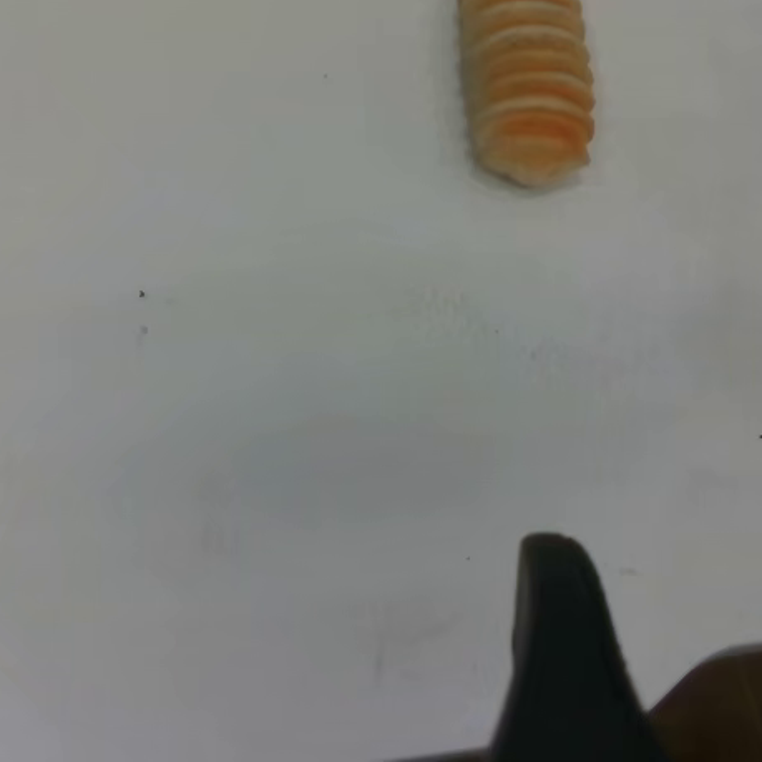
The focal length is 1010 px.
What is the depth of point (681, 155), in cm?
53.2
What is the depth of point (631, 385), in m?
0.473
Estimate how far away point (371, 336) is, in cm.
48.8
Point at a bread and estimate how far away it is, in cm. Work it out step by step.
Position in the image: (525, 68)
Endpoints: (460, 79), (591, 72)
Apparent span = √((591 - 460)² + (79 - 72)²) = 131 px
Real span ≈ 6.9 cm
Depth = focal length × real span / apparent span = 1010 × 6.9 / 131 = 53.2 cm
